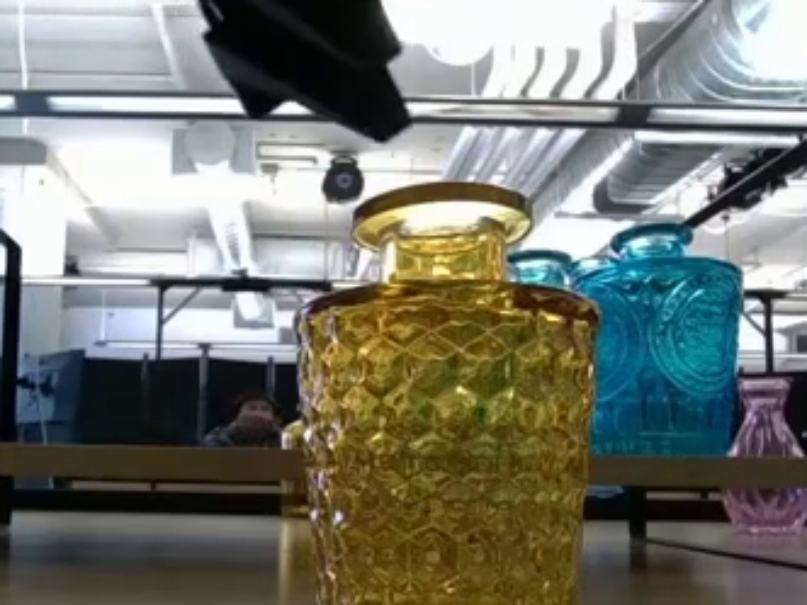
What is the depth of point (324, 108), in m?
0.23
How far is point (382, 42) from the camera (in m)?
0.19
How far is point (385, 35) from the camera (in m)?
0.19
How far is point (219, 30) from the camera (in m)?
0.25
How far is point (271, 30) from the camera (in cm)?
24.3
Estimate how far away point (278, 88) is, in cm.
24.7
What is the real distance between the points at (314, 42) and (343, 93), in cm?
3.3
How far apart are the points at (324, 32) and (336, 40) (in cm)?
0.3
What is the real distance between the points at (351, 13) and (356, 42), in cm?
0.7
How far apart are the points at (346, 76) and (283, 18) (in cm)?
4.0
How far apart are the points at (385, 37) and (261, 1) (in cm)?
3.2
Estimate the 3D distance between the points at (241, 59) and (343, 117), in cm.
4.1
